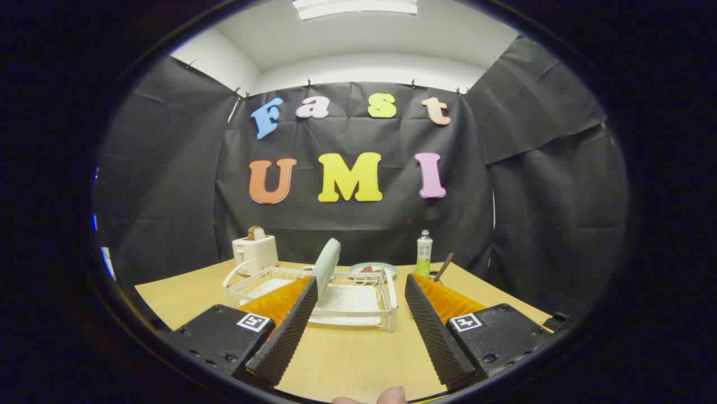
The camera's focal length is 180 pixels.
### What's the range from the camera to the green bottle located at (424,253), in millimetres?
Around 657 mm

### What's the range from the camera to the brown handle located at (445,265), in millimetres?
Around 413 mm

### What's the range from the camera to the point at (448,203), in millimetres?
Around 996 mm

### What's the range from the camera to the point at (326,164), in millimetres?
Around 1012 mm

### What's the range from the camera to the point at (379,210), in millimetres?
Around 1000 mm

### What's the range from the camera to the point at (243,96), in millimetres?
Around 937 mm

